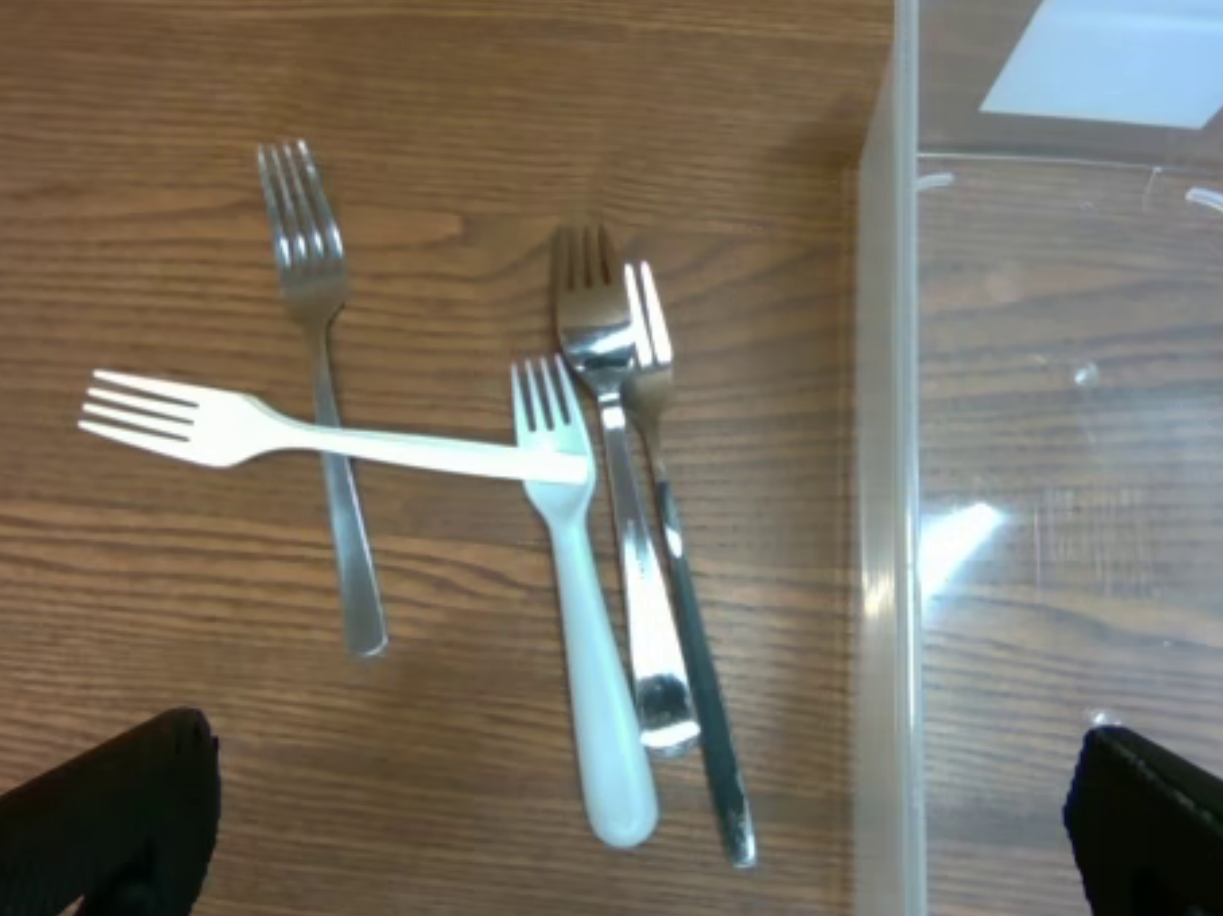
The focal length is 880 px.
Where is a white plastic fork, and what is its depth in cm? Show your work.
Location: (620, 796)
Edge pixels: (537, 359), (629, 846)
Span in pixels = sqrt((629 - 537)^2 + (846 - 359)^2) = 496 px
Actual span: about 16.5 cm
Depth = focal length * actual span / span in pixels = 880 * 16.5 / 496 = 29.3 cm
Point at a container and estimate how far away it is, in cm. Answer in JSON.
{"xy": [1181, 208], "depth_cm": 33.0}
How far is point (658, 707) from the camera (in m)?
0.285
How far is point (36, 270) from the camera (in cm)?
32.4
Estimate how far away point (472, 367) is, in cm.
31.5
